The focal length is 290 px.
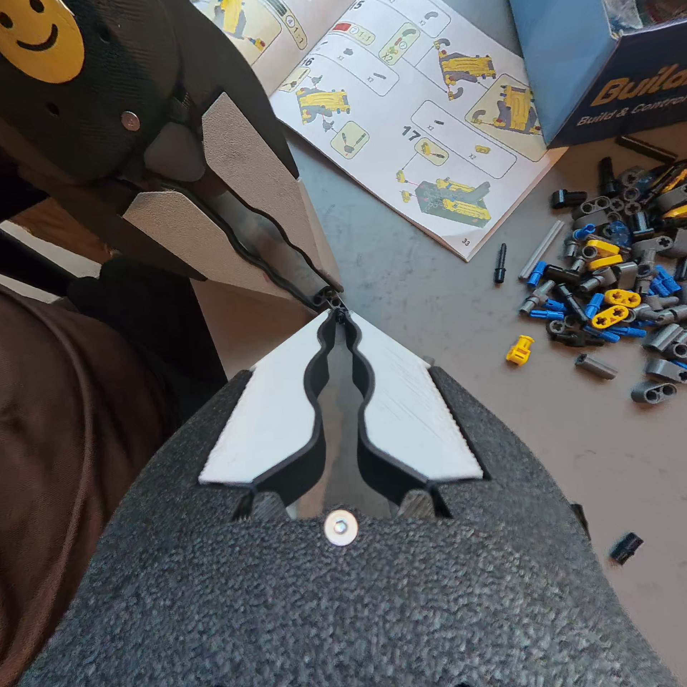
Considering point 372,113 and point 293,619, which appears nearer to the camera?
point 293,619

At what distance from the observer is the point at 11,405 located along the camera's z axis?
0.189m

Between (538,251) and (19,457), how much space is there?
1.119ft

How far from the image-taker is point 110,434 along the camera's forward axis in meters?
0.230

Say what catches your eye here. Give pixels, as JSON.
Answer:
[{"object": "tiny black pin", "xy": [340, 313]}]

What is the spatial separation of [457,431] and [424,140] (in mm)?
190

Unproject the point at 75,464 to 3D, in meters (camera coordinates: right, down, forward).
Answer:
(-0.190, 0.086, 0.205)

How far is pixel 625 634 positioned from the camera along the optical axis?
0.043 meters

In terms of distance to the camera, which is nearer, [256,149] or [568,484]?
[256,149]

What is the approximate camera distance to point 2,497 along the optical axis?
173 millimetres

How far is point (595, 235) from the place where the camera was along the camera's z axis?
0.161 meters

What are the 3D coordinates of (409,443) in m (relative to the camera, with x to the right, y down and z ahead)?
(0.016, 0.025, 0.072)

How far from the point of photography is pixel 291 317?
185mm

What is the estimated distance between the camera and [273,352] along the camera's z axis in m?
0.105

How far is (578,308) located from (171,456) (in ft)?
0.620

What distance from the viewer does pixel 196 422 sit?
0.252ft

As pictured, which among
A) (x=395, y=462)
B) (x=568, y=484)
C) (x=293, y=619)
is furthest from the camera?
(x=568, y=484)

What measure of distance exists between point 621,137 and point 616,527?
8.41 inches
